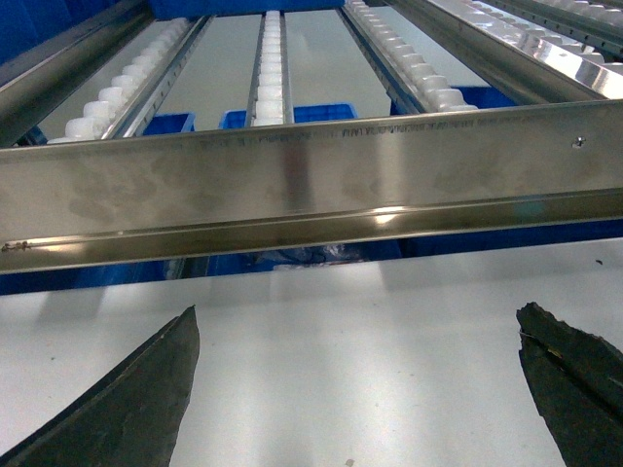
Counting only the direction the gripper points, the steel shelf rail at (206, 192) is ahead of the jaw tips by 0.15 meters.
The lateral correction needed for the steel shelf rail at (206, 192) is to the left.
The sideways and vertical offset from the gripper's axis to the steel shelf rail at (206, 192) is 0.08 meters to the left and 0.03 meters down.
